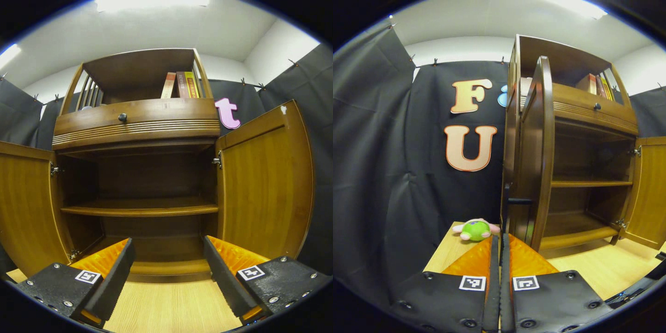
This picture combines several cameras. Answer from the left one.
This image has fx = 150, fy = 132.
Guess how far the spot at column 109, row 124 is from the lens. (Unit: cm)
Looks like 41.8 centimeters.
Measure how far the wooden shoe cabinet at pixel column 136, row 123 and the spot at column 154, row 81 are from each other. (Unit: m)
They're about 0.637 meters apart.
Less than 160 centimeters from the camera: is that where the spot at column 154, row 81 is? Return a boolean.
true
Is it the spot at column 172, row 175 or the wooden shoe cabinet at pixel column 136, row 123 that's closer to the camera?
The wooden shoe cabinet at pixel column 136, row 123, it seems.
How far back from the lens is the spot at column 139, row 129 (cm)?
42.3 centimeters, roughly.
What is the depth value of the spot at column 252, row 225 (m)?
0.265 meters.
